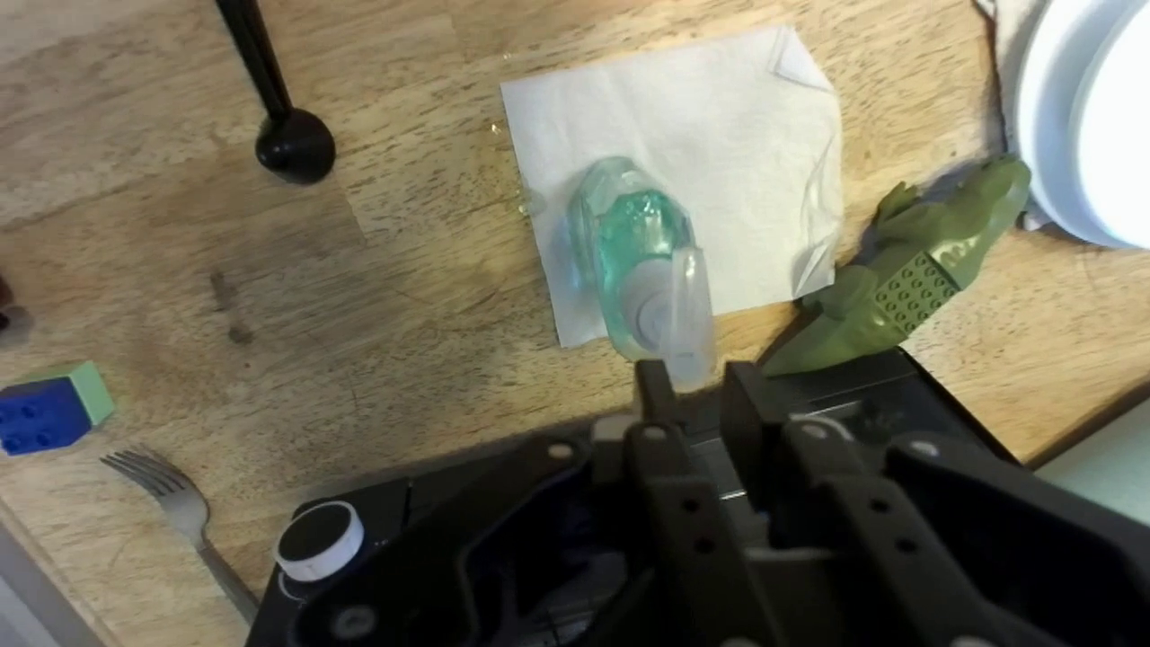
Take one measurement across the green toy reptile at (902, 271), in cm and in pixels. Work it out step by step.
Actual size ≈ 12.9 cm
Endpoints: (826, 368), (993, 158)
Apparent size = √((993 − 826)² + (368 − 158)²) = 268 px
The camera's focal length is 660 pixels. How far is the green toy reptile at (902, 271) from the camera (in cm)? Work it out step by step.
Distance = focal length × actual size / apparent size = 660 × 12.9 / 268 = 31.8 cm
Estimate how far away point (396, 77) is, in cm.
32.1
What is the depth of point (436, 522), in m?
0.101
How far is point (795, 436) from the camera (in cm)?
12.6
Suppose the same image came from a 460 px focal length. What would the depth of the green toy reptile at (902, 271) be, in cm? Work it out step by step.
Distance = focal length × actual size / apparent size = 460 × 12.9 / 268 = 22.1 cm
